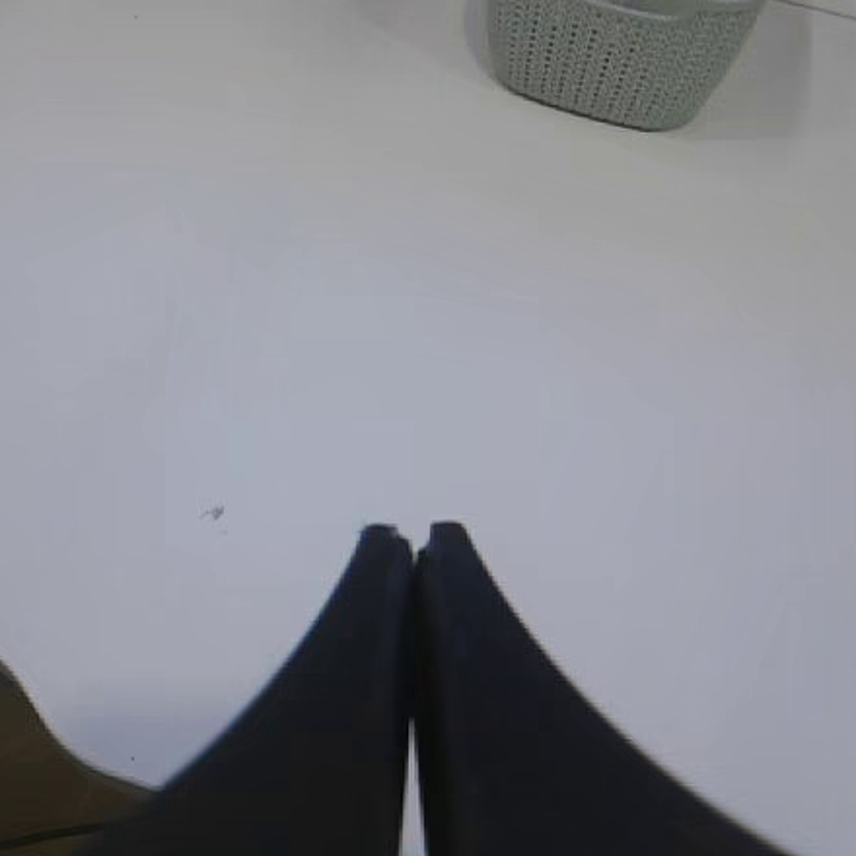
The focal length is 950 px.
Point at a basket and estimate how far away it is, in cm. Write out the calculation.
Position in the image: (641, 63)
Opposite edges: (489, 26), (751, 26)
Size in pixels = 751 - 489 = 262 px
Physical size ≈ 13.7 cm
Distance = focal length · physical size / size in pixels = 950 · 13.7 / 262 = 49.7 cm
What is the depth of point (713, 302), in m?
0.46
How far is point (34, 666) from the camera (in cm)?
32.2
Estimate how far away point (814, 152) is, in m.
0.55
